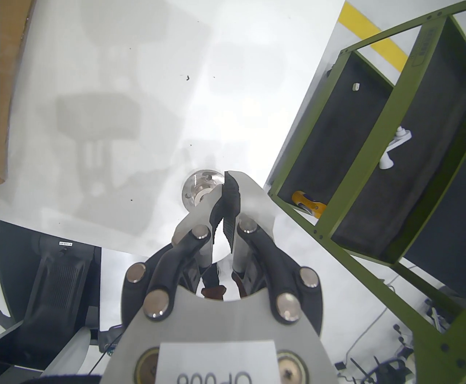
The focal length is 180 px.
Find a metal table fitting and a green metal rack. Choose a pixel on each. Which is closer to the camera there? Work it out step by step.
Metal table fitting: pixel (203, 189), depth ≈ 18.0 cm
Green metal rack: pixel (368, 156), depth ≈ 41.3 cm
Compare the depths: 18.0 < 41.3
Answer: metal table fitting
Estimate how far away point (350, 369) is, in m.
1.68
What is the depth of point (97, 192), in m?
0.18
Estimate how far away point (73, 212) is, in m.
0.18
